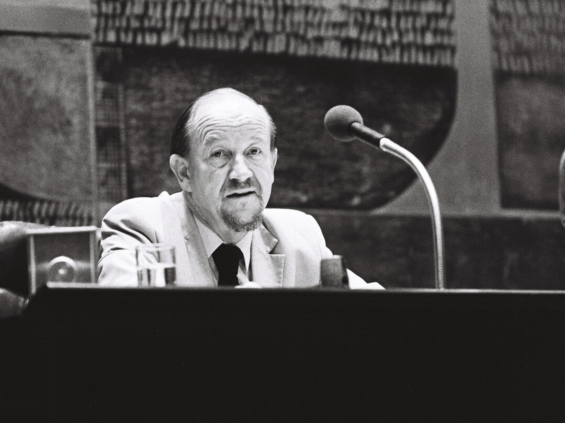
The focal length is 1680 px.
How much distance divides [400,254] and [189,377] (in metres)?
4.77

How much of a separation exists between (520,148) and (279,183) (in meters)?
1.37

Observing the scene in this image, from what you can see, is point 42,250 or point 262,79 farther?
point 262,79

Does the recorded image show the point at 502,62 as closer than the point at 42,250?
No

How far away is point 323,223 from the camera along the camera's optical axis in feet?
22.9

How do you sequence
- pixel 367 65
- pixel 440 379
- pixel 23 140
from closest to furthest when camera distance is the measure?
pixel 440 379, pixel 23 140, pixel 367 65

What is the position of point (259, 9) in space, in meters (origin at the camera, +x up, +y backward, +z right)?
(0.84, -6.92, -0.09)

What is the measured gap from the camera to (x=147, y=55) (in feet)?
21.6

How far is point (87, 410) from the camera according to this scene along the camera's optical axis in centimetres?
248

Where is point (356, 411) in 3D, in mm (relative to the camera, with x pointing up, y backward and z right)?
(-314, -2623, 115)

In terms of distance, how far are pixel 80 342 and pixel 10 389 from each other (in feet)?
1.17

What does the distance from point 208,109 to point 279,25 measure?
101 inches

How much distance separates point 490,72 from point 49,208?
7.93 feet

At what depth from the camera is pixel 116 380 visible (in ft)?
8.23

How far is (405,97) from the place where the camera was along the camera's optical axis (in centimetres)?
738

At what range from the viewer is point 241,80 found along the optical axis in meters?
6.91

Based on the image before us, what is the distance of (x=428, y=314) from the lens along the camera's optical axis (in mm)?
2660

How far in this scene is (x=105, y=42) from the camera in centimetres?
645

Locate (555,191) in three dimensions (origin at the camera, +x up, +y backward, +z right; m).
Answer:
(0.09, -7.73, 1.26)

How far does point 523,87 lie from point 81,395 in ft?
18.1

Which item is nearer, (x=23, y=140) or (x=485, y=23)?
(x=23, y=140)

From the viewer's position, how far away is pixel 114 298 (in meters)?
2.45

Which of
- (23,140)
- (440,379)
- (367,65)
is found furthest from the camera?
(367,65)
